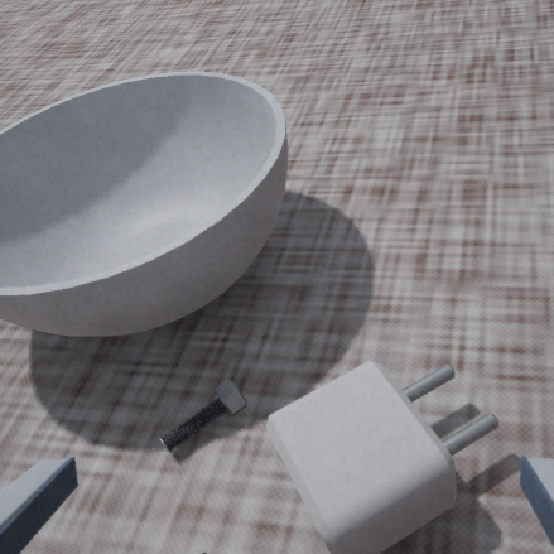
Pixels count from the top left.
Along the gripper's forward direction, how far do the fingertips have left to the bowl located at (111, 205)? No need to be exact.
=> 14 cm
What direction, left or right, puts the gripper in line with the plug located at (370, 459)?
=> right
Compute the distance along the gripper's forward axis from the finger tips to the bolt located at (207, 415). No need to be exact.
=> 5 cm
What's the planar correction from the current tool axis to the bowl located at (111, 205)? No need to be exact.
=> left 9 cm, then up 5 cm
